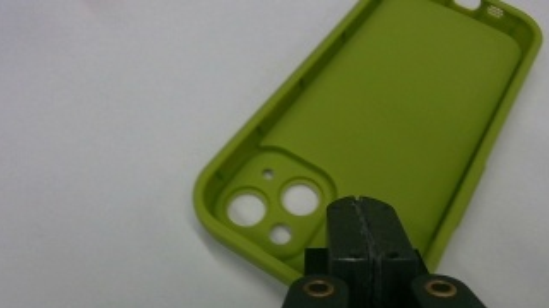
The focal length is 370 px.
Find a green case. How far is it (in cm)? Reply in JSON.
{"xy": [377, 125], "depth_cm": 14.2}
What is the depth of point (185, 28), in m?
0.16
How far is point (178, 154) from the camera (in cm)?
13.1
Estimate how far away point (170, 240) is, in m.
0.12
